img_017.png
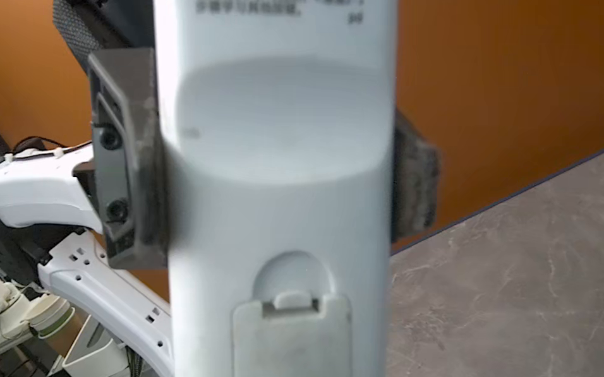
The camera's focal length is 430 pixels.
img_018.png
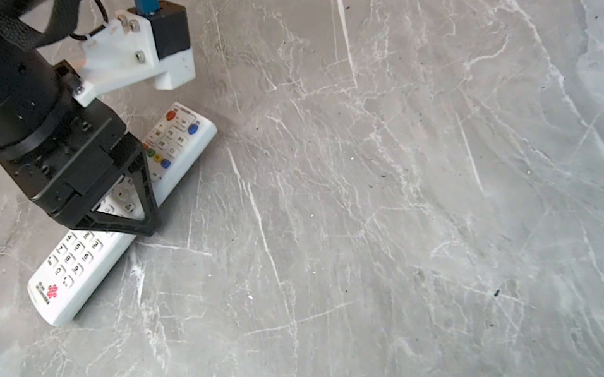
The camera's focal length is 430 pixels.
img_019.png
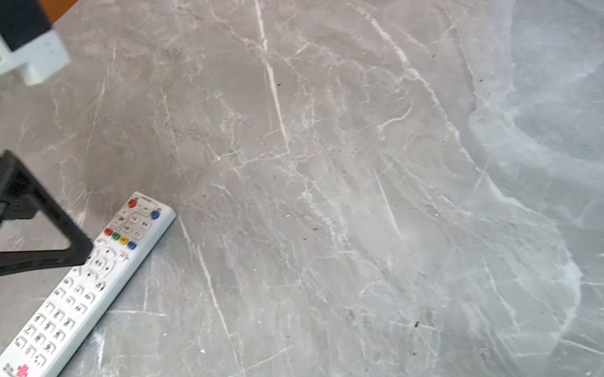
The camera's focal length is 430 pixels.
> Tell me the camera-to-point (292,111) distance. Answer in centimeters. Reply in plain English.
It's roughly 42.6 centimetres from the lens.
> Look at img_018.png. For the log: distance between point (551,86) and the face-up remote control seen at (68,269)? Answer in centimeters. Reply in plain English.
36.9 centimetres
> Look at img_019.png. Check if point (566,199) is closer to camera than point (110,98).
Yes.
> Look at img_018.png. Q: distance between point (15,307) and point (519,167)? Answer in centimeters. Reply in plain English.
I'd say 39.0 centimetres.
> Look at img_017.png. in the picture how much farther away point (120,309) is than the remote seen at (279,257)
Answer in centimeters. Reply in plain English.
32.0 centimetres, approximately.
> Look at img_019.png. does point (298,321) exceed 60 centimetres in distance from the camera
No.
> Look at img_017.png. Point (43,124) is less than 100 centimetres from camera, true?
Yes.
